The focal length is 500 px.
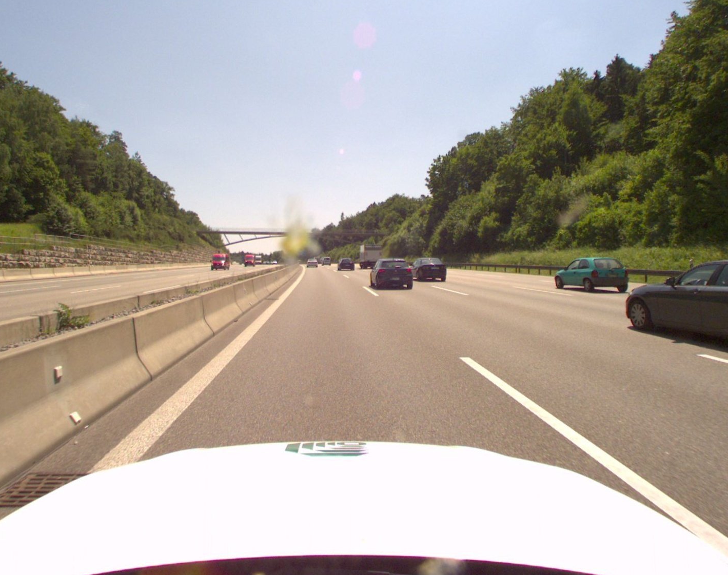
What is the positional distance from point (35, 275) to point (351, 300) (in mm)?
33339

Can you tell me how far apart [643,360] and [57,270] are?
151 feet

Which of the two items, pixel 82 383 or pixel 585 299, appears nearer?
pixel 82 383

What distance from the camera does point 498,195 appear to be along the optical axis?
2849 inches

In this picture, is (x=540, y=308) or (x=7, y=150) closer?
(x=540, y=308)

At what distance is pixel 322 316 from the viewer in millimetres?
13062

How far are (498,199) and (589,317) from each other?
63892mm

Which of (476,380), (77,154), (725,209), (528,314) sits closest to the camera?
(476,380)

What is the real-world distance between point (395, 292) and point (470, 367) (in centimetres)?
1445

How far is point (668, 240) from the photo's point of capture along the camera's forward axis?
35.7 meters

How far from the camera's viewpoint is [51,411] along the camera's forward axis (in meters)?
4.03

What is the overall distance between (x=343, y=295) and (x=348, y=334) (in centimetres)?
992

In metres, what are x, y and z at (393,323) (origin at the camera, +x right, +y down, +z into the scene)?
(0.59, 0.79, 11.40)

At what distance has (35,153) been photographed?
207 feet

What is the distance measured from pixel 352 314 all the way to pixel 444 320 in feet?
8.04

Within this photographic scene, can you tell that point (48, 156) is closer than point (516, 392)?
No

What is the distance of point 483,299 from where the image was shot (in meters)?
17.5

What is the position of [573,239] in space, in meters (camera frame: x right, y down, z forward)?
(19.22, -4.52, 48.22)

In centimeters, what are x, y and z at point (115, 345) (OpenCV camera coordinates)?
(-281, 65, 542)

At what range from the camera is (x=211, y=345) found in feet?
28.1

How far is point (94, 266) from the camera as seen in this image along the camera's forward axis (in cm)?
5667

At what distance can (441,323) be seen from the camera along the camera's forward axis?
1147 centimetres

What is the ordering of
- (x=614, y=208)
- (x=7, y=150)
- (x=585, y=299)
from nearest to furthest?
(x=585, y=299) → (x=614, y=208) → (x=7, y=150)
